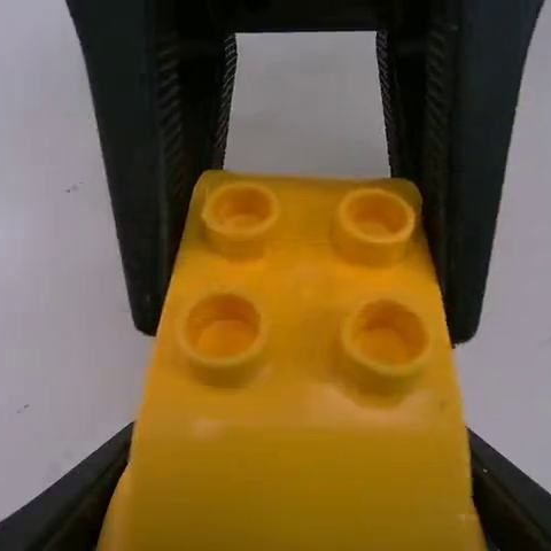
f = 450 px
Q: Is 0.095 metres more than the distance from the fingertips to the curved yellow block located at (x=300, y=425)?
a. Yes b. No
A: a. Yes
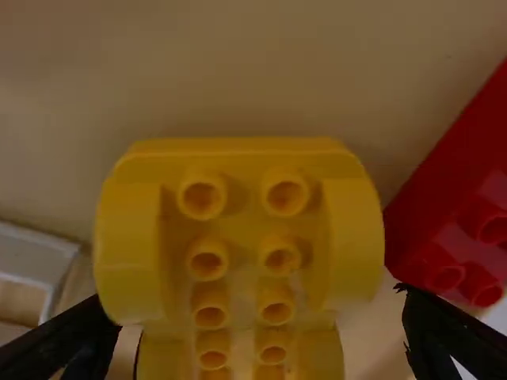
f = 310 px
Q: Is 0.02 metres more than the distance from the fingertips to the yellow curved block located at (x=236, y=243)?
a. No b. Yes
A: a. No
